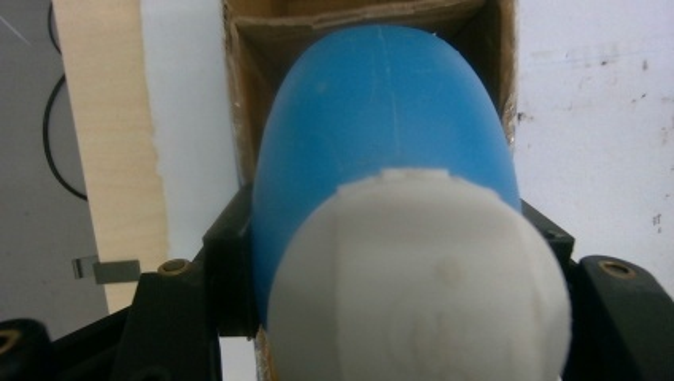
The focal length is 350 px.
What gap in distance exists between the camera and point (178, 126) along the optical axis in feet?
0.974

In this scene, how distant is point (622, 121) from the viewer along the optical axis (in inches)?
10.87

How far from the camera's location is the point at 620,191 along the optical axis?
283 mm

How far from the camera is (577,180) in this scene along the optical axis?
11.12 inches

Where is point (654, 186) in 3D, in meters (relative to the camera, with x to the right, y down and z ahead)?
(0.260, -0.004, 0.281)

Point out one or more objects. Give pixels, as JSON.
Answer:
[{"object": "blue bottle", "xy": [382, 118]}]

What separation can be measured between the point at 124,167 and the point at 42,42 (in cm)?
100.1

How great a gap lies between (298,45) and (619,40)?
10.97 inches

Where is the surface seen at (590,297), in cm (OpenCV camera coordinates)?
(5.5, 2.3, 7.4)

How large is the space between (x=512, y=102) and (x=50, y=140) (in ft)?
4.157

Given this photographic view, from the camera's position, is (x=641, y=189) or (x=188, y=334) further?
(x=641, y=189)

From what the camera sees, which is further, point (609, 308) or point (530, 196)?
point (530, 196)

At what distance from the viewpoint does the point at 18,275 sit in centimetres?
106.5

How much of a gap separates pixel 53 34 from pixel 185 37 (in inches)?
39.70

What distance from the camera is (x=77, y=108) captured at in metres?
0.313

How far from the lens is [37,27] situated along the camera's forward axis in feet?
3.171

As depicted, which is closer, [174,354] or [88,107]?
[174,354]

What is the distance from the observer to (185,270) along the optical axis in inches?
3.19
